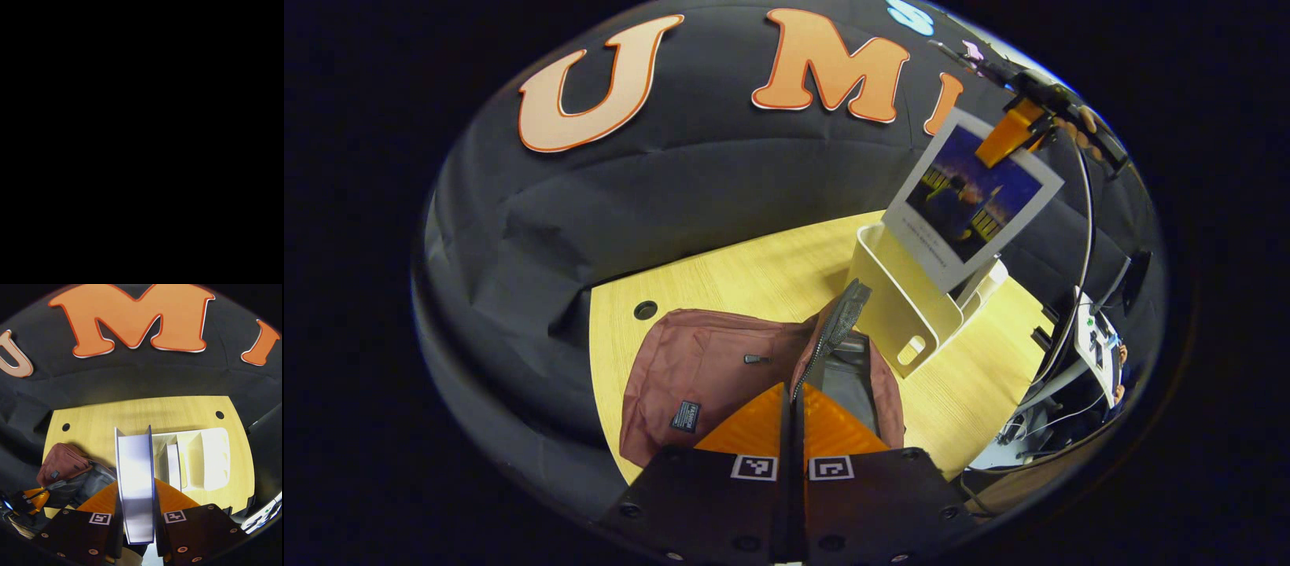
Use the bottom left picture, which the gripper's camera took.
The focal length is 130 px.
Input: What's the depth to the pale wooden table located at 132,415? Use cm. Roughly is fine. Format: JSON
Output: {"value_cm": 63}
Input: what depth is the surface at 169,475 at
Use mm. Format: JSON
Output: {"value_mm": 276}
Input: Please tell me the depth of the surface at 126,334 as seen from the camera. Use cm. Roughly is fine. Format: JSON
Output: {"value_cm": 24}
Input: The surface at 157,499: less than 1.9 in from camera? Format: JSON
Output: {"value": false}
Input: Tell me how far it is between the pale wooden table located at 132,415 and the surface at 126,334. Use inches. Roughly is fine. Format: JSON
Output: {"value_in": 17}
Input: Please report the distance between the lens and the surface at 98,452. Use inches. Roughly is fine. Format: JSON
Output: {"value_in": 22}
